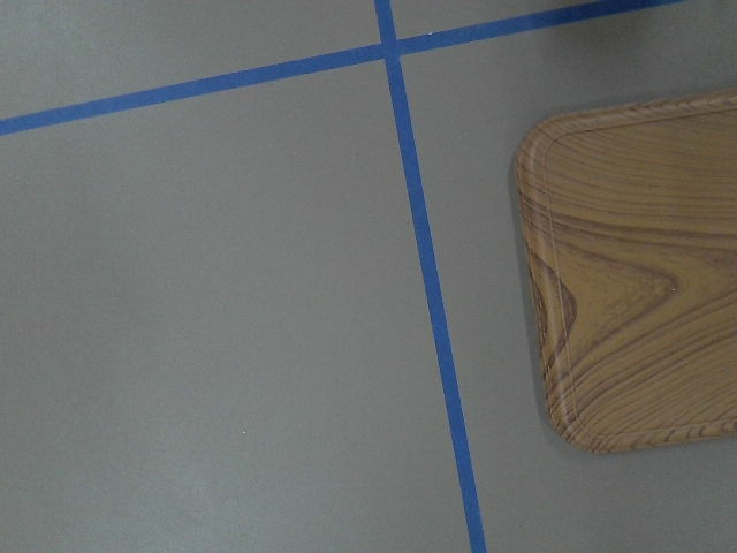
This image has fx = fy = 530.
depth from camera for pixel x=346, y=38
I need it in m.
0.345
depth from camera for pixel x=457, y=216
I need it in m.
0.349
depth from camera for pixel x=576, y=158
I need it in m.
0.330
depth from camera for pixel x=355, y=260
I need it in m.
0.353
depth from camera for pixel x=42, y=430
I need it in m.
0.368
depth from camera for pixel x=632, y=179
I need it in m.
0.329
